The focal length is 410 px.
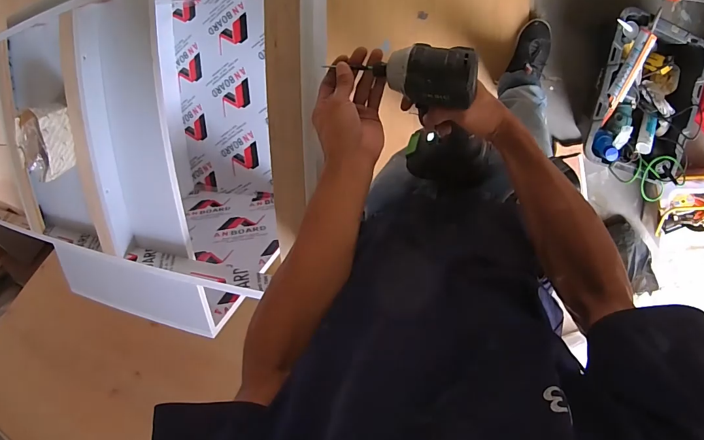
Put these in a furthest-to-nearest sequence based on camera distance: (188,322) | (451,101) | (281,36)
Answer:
1. (188,322)
2. (281,36)
3. (451,101)

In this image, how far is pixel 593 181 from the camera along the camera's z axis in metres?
1.17

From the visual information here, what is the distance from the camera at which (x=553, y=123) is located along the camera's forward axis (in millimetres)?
1133

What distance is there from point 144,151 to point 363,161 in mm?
454

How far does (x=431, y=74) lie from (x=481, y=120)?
8.3 cm

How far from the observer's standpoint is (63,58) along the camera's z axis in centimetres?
56.3

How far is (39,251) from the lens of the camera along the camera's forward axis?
1.77 meters

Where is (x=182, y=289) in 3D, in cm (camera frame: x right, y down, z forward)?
(-34.7, 14.4, 77.1)

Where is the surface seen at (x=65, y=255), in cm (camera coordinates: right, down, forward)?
(-73.4, 10.1, 84.1)

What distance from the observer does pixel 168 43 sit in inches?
48.77

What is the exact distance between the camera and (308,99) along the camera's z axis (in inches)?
19.40

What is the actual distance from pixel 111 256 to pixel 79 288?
30.0 cm

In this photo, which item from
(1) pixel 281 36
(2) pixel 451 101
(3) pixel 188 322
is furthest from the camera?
(3) pixel 188 322

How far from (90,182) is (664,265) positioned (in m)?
1.75

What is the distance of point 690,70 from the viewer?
76.3cm

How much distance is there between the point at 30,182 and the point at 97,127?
33.0cm

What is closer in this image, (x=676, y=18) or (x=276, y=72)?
(x=276, y=72)

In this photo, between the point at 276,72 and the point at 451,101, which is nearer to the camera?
the point at 451,101

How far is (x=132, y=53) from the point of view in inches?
22.63

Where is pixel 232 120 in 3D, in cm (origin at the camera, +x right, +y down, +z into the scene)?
(-41.7, -34.0, 133.7)

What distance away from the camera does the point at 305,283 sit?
0.39 meters

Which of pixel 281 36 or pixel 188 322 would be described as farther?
pixel 188 322

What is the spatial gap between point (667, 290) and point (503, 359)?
1331mm
